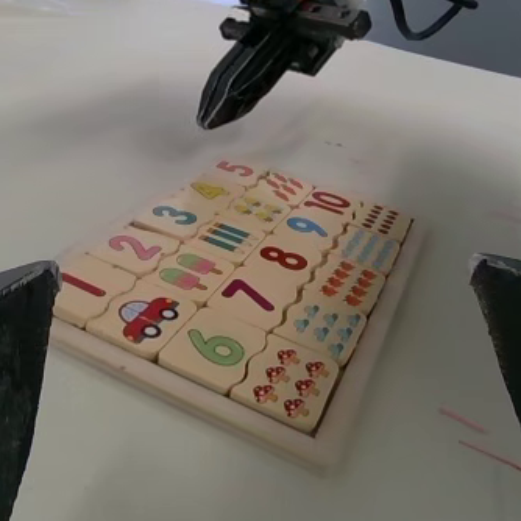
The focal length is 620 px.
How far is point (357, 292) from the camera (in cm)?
25.8
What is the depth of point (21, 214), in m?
0.28
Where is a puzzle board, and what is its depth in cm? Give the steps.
Location: (242, 297)
Edge pixels: (94, 239), (381, 346)
Apparent size = sqrt((381 - 94)^2 + (346 - 239)^2) = 306 px
Real size: about 12.3 cm
Depth = focal length * real size / apparent size = 620 * 12.3 / 306 = 24.9 cm
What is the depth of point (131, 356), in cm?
20.2
